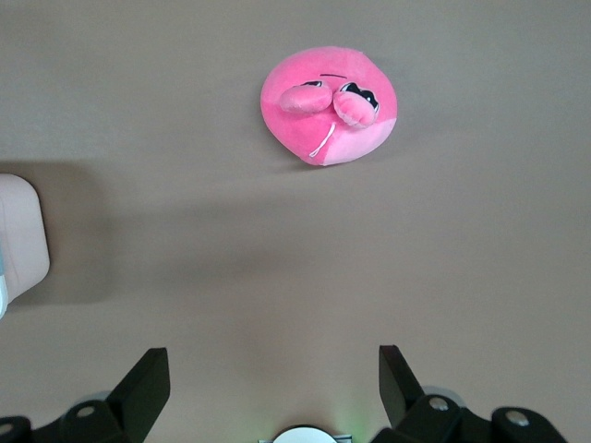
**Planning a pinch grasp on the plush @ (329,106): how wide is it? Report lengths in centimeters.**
16.6 cm

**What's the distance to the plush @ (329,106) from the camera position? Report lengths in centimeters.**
42.1 cm.

